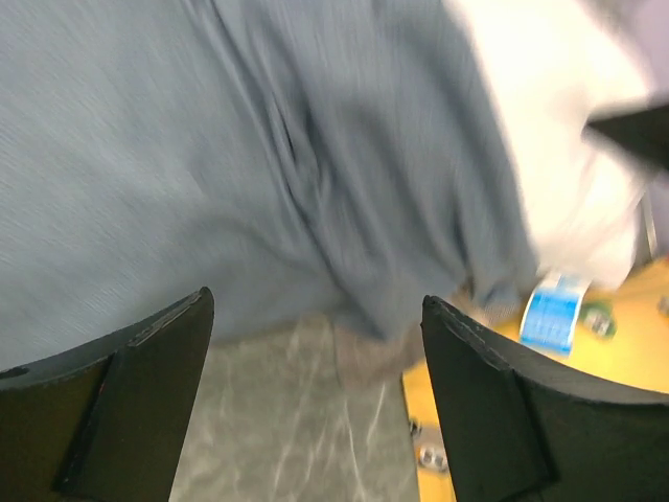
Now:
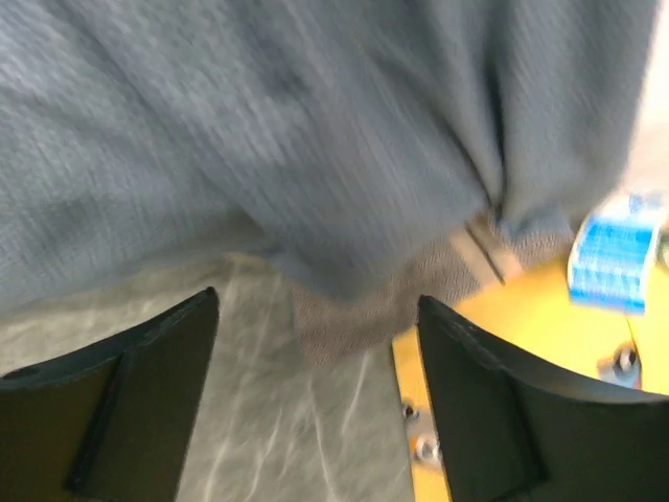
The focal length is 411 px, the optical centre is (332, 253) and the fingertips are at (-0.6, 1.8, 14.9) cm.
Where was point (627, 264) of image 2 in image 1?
[562, 321]
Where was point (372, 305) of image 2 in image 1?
[389, 351]
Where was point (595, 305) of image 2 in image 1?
[538, 348]
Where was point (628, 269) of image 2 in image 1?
[563, 325]
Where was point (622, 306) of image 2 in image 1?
[555, 350]
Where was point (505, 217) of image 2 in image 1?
[477, 290]
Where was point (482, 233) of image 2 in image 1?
[463, 301]
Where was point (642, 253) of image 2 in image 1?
[570, 315]
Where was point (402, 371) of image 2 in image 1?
[410, 396]
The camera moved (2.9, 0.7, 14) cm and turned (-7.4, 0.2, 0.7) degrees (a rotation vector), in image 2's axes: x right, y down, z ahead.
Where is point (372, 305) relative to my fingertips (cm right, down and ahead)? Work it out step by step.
Same point in image 1: (389, 351)
Lens distortion: small, but there's too little parallax to triangulate reliably
Depth ≈ 28.1 cm
Right of the camera = (x - centre x) × depth / focal length = (372 - 332) × 28.1 / 411 = 2.7 cm
Down from the camera = (y - centre y) × depth / focal length = (305 - 253) × 28.1 / 411 = 3.6 cm
From the fingertips = (right, down, depth) - fingertips = (2.7, 3.6, 28.1) - (-0.6, 1.8, 14.9) = (3.3, 1.8, 13.2) cm
Between the fingers? no
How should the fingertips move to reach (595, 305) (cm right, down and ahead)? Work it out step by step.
Same point in image 1: (538, 348)
Lens distortion: small
With the camera's turn undone = (538, 348) rotated by (7.4, -0.2, -0.7) degrees = (533, 291)
Parallax in x = 533 - 595 = -62 px
Pixels from centre = 533 - 332 = 201 px
Depth = (focal length × move right - pixels from centre × move ahead) / parallax = (411 × 2.9 - 201 × 14) / (-62) = (1191.9 - 2814) / (-62) = -1622.1 / (-62) = 26.2 cm
Right of the camera ≈ 17.0 cm
Down from the camera ≈ 3.4 cm
From the fingertips = (right, down, depth) - fingertips = (17.0, 3.4, 26.2) - (-0.6, 1.8, 14.9) = (17.6, 1.6, 11.3) cm
Between the fingers? no
